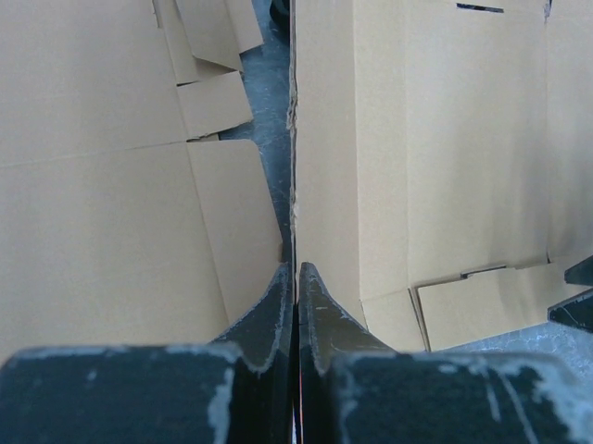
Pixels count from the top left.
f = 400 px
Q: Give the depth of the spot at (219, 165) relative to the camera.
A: 340 mm.
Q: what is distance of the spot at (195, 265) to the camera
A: Maybe 318 mm.
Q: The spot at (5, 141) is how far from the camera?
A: Maybe 312 mm.
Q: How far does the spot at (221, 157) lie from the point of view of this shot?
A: Roughly 341 mm from the viewpoint.
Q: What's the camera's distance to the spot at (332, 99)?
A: 325 mm from the camera.
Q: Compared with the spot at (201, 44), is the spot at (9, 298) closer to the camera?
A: yes
